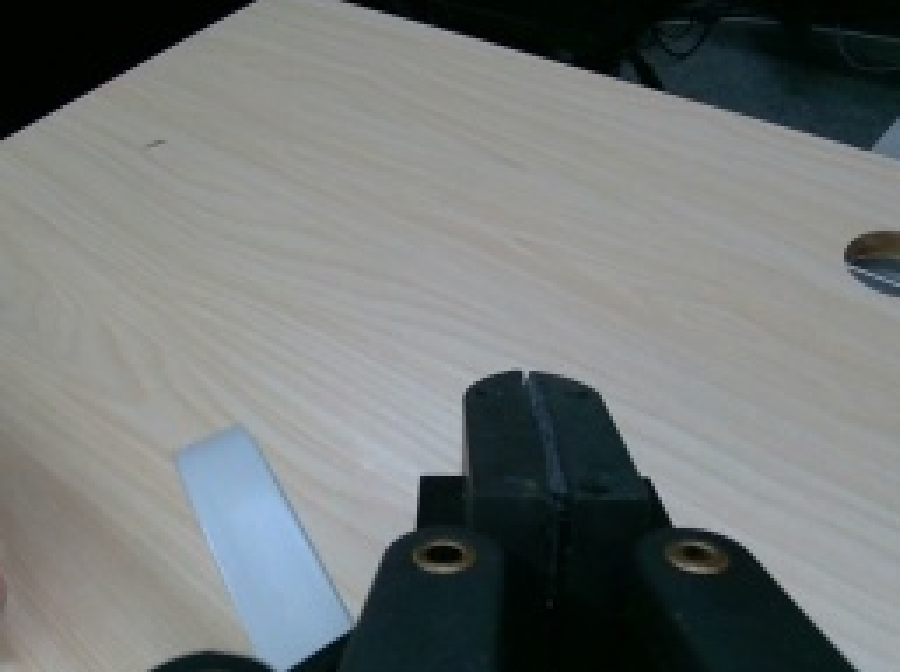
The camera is 10.5 inches above the table.
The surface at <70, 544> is 0.0 inches above the table.
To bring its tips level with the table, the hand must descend 6.9 inches.
